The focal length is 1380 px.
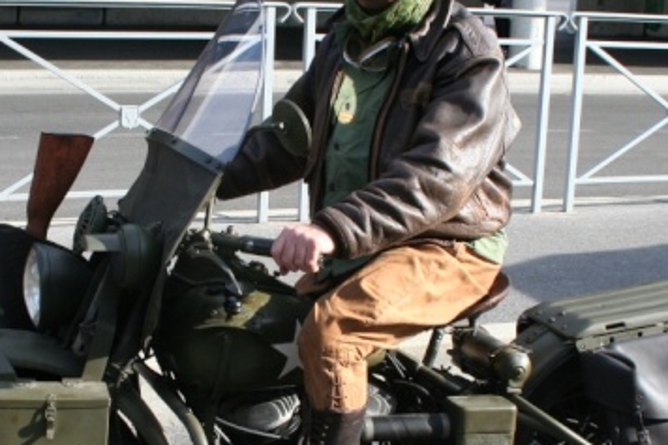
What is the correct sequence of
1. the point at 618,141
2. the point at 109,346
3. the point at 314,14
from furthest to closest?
the point at 618,141
the point at 314,14
the point at 109,346

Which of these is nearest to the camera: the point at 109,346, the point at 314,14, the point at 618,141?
the point at 109,346

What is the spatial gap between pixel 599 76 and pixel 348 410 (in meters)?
16.4

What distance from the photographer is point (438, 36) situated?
3.57 m

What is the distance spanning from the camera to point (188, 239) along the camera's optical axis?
11.6ft

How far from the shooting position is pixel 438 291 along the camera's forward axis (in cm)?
359

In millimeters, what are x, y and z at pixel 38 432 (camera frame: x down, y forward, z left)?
(495, 3223, 697)

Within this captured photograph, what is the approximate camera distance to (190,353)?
135 inches

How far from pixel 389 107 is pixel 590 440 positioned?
1.16 m

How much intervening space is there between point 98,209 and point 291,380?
66 cm

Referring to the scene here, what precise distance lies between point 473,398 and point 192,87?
44.0 inches

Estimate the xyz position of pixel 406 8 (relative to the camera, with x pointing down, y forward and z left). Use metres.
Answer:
(-0.54, 3.52, -0.18)

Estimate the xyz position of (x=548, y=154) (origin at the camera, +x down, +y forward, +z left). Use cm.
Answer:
(-59, 1225, -189)

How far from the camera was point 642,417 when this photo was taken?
3.76 meters

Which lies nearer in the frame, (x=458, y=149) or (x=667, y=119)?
(x=458, y=149)

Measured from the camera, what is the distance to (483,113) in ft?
11.4

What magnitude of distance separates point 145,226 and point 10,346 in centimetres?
44

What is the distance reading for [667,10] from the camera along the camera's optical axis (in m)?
29.7

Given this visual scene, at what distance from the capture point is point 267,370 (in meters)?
3.48

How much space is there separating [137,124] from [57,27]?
1480 centimetres

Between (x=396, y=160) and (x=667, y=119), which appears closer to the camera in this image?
(x=396, y=160)

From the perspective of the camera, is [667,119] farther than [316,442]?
Yes

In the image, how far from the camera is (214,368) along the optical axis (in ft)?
11.3
